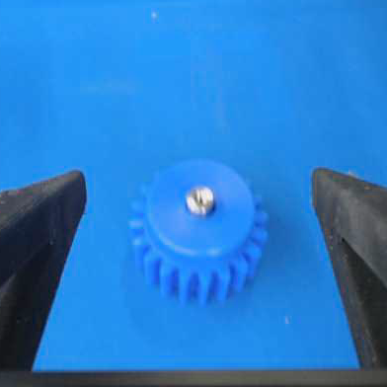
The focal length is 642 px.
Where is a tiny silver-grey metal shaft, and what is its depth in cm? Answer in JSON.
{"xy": [199, 200], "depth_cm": 28.2}
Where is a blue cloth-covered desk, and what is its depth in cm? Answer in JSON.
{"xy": [206, 32], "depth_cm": 39.1}
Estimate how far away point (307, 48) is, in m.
0.388
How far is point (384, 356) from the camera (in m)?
0.118
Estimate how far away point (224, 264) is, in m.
0.283
